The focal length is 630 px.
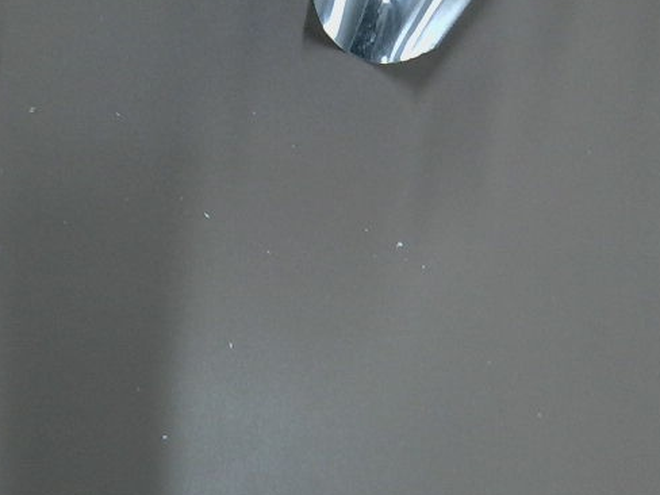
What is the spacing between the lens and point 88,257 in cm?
32.0

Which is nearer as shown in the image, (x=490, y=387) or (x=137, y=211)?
(x=137, y=211)

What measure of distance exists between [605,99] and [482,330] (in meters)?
0.140

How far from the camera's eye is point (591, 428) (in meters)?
0.353

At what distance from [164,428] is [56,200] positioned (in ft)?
0.435

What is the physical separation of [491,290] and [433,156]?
0.079 m

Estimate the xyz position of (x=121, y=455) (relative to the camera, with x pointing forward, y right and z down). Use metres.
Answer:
(0.327, -0.111, 0.111)

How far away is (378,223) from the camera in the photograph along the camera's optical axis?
0.335m

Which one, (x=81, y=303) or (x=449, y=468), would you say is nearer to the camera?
(x=81, y=303)

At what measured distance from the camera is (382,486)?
1.124ft

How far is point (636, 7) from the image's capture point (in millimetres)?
343

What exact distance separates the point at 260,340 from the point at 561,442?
17.6cm

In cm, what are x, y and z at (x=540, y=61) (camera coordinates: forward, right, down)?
(33.9, 11.1, -9.8)

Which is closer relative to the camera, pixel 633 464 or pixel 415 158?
pixel 415 158

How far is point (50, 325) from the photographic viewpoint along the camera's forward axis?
31.9 cm

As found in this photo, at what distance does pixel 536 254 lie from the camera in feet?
1.131

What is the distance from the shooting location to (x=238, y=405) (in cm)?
33.2

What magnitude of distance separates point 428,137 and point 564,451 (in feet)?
0.617

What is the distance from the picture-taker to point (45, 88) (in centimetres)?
31.3

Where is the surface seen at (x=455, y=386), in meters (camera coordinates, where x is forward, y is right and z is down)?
(0.344, 0.068, 0.075)

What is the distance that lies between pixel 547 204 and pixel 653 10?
0.387 ft
